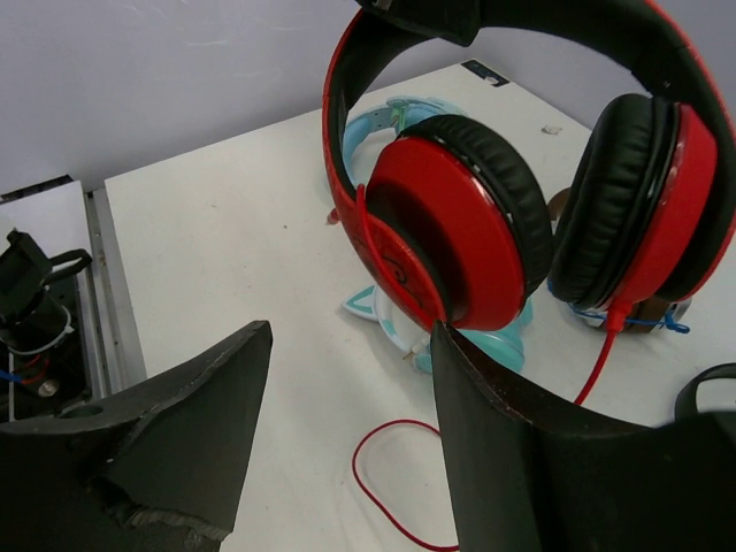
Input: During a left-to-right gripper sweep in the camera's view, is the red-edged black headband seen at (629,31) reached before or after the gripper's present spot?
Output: After
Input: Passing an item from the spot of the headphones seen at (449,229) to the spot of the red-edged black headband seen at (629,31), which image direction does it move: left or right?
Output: Right
